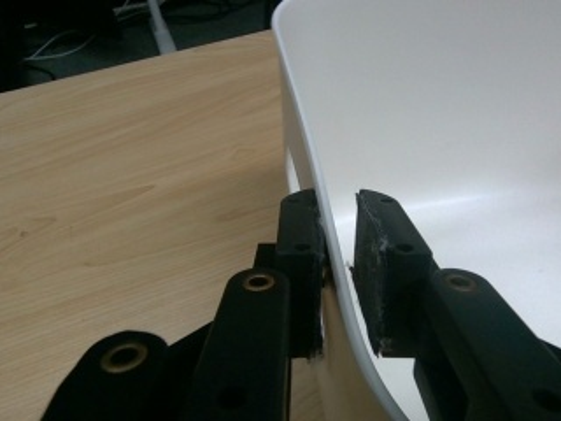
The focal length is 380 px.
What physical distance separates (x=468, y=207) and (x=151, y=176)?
0.24 m

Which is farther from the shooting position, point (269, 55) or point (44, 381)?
point (269, 55)

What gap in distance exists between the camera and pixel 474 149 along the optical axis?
0.24 meters

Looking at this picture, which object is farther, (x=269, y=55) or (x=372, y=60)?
(x=269, y=55)

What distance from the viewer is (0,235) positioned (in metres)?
0.28

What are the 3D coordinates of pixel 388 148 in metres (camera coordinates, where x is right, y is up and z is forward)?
(0.067, 0.039, 0.232)

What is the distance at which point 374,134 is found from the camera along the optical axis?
0.23 m

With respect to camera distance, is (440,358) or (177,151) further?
(177,151)

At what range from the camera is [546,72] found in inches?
8.58

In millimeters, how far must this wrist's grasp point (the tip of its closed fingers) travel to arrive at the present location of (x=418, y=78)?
140

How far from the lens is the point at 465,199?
255mm

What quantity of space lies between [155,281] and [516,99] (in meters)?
0.25

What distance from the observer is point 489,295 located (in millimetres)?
66

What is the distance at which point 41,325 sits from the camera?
23.1cm

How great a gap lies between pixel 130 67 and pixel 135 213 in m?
0.21

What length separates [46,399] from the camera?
0.20m

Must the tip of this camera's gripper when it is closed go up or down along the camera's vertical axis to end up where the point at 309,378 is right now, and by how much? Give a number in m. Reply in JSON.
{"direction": "down", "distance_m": 0.080}

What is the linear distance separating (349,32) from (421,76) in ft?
0.16

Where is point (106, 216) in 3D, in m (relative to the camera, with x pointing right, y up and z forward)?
(-0.126, -0.004, 0.282)

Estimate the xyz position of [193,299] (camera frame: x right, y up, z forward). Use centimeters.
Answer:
(-5.2, -5.4, 23.5)

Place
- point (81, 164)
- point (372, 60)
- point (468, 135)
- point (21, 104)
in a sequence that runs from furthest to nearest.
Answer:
point (21, 104) → point (81, 164) → point (468, 135) → point (372, 60)

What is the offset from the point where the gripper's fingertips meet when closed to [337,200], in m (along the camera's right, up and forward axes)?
(0.021, 0.014, 0.132)

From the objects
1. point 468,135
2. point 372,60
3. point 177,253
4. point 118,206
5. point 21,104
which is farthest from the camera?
point 21,104

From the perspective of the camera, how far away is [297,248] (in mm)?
79

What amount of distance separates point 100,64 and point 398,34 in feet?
5.75

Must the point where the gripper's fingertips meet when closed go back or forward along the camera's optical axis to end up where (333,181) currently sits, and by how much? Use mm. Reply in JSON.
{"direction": "forward", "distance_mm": 125}

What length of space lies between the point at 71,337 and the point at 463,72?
0.890 ft
